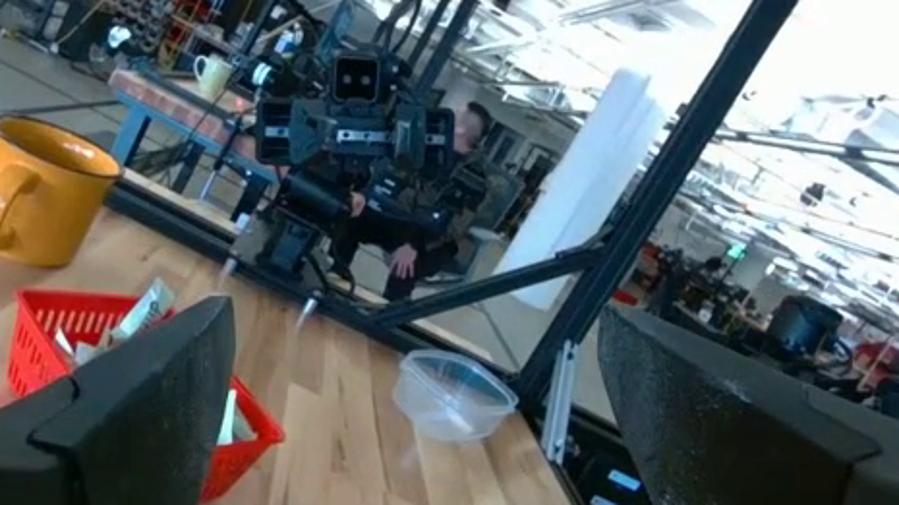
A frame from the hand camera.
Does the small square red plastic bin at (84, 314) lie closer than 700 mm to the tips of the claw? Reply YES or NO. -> YES.
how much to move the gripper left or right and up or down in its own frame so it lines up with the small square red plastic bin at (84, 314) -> Left by 199 mm and down by 138 mm.
